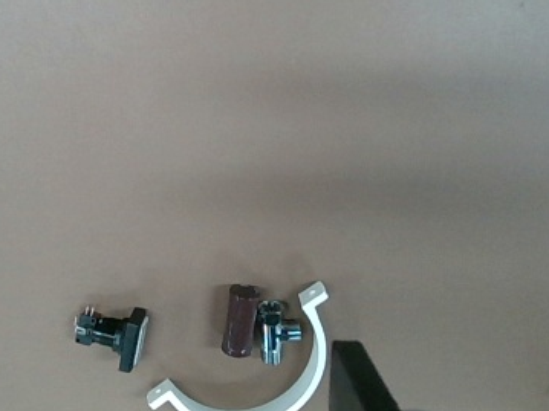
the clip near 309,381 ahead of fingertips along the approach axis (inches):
15.0
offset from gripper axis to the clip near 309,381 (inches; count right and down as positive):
4.7, 7.5
